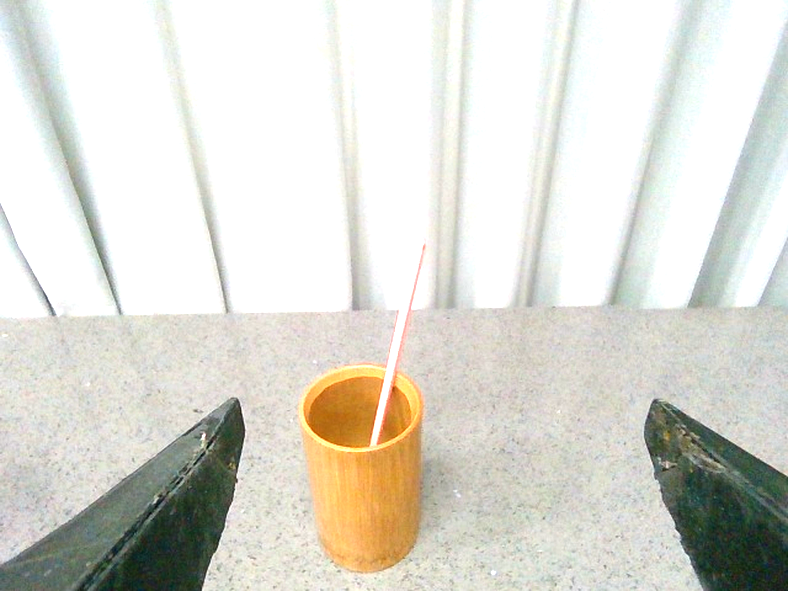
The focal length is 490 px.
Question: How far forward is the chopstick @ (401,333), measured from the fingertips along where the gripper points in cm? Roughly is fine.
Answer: 21 cm

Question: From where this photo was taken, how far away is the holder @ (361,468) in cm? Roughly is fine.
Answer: 29 cm

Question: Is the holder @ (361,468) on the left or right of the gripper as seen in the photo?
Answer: left

